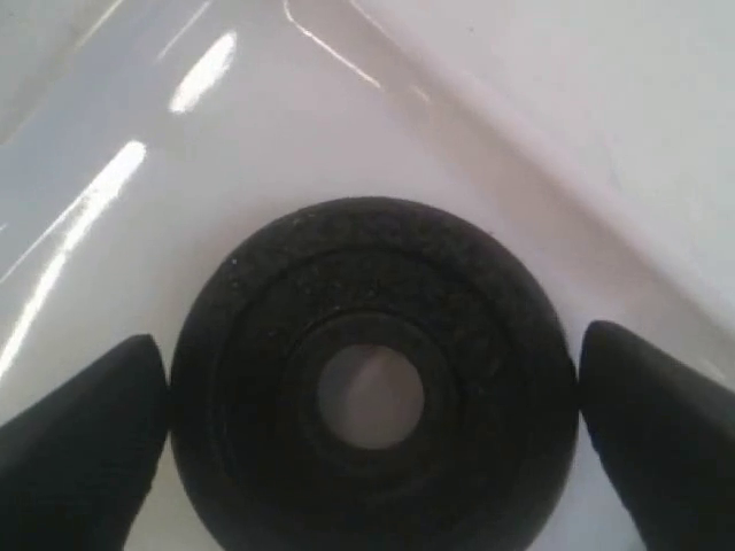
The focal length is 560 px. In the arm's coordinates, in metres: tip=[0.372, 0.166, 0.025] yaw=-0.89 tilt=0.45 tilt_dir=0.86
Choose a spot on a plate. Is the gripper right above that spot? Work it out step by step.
Plate: pixel (482, 369)
Where the gripper would land: (366, 391)
Error right in the image ~ 0.026 m
Error up in the image ~ 0.008 m
Image right, in the arm's axes = (cos(yaw), sin(yaw)) = (cos(-0.89), sin(-0.89)) = (0.629, -0.777)
Image up, in the arm's axes = (-sin(yaw), cos(yaw)) = (0.777, 0.629)
Move = error right * image right + error up * image up = 0.026 * (0.629, -0.777) + 0.008 * (0.777, 0.629) = (0.023, -0.015) m
Goal = tip + move = (0.372, 0.166) + (0.023, -0.015) = (0.395, 0.151) m
Length of the move = sqrt(0.023**2 + (-0.015)**2) = 0.027 m
Lined up (within 0.02 m)? 0.027 >= 0.02, so no
